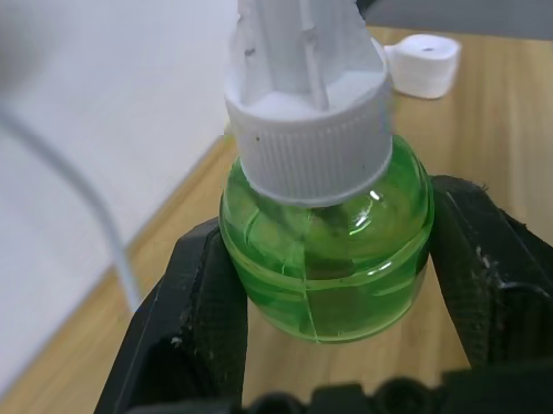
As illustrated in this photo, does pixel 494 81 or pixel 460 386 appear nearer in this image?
pixel 460 386

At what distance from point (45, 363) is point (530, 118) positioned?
43.4 centimetres

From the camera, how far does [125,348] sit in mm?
66

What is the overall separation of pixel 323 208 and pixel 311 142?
1.4cm

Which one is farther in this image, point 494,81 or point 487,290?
point 494,81

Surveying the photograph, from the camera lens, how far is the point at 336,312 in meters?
0.082

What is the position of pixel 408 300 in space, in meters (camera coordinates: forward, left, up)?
(0.089, -0.027, -0.019)

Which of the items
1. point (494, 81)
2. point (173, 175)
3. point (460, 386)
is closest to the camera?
point (460, 386)

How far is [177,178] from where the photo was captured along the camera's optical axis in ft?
1.162

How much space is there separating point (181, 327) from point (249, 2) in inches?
1.86

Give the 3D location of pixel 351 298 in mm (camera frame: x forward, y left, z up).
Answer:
(80, -14, -17)

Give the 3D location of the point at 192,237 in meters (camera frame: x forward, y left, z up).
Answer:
(0.086, 0.016, -0.006)

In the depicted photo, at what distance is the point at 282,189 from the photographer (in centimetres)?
6.9

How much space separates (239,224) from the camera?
0.261ft

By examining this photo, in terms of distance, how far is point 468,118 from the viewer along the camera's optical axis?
1.324ft

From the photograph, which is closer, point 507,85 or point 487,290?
point 487,290

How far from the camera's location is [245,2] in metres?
0.060

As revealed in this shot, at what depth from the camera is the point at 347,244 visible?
0.075 metres

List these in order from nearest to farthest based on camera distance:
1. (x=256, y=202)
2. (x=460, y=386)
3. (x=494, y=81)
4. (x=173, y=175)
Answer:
(x=460, y=386), (x=256, y=202), (x=173, y=175), (x=494, y=81)

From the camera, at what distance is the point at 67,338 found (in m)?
0.266

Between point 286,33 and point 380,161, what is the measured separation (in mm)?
24
